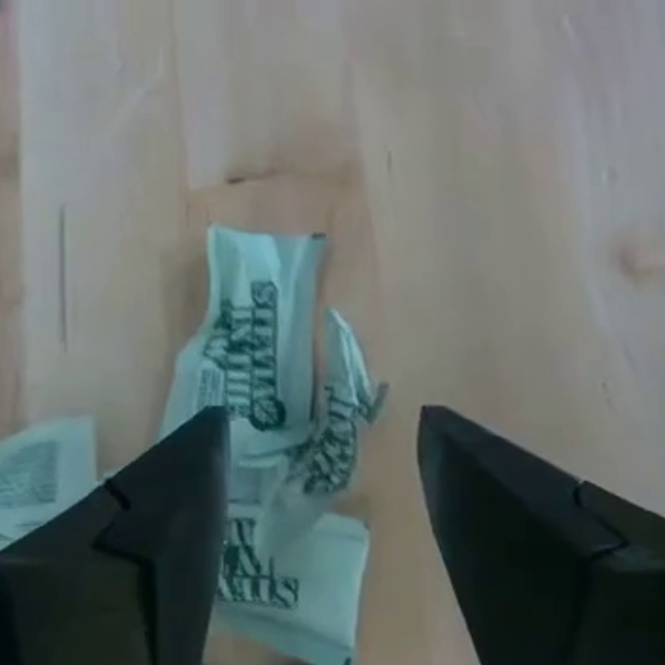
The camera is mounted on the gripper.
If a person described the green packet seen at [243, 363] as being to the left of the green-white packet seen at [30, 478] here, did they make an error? yes
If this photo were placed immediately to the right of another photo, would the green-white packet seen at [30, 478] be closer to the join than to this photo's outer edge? yes
